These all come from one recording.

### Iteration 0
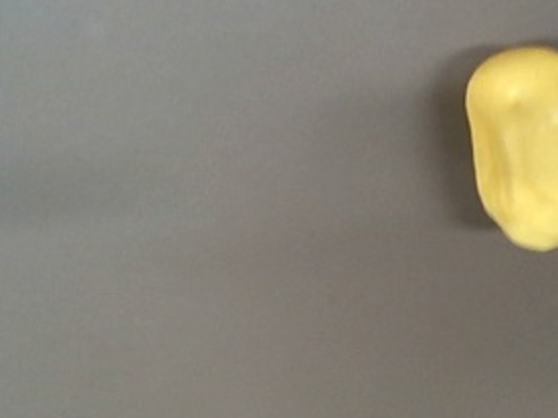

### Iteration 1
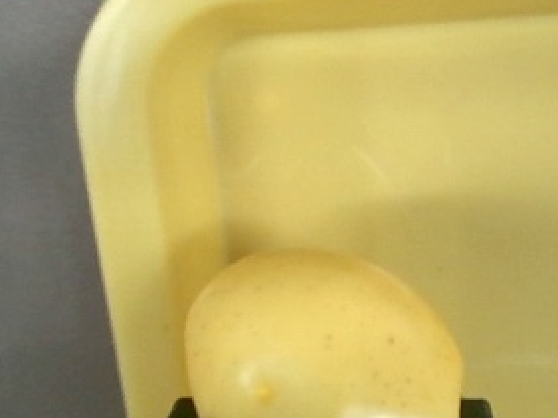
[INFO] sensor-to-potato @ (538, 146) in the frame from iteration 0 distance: 29.6 centimetres
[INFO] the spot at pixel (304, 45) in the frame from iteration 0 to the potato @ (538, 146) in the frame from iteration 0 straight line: 11.0 centimetres

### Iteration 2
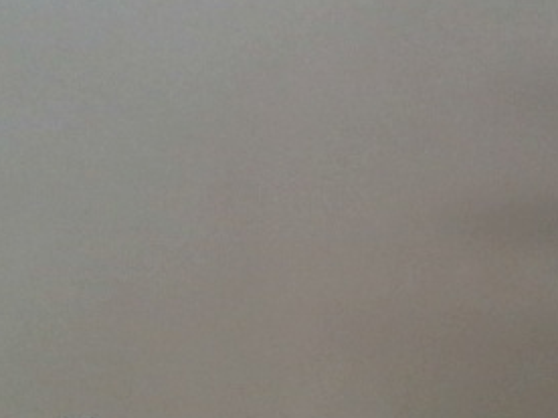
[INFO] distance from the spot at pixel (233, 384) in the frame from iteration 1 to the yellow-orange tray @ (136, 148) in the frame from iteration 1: 7.2 centimetres
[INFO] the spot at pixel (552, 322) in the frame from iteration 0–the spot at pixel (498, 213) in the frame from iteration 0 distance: 10.0 centimetres
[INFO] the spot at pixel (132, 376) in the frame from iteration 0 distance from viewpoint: 42.1 centimetres
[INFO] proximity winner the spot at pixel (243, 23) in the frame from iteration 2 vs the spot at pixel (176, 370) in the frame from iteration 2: the spot at pixel (243, 23) in the frame from iteration 2
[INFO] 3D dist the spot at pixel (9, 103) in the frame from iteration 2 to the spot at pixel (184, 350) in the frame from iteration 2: 23.8 centimetres
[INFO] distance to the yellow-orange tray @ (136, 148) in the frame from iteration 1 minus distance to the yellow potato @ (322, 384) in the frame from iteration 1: 5.6 centimetres
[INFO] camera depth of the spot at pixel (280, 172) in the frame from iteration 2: 60.5 centimetres
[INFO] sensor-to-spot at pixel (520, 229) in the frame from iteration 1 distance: 20.0 centimetres
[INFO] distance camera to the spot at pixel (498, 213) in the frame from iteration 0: 31.7 centimetres
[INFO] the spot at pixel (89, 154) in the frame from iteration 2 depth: 62.8 centimetres
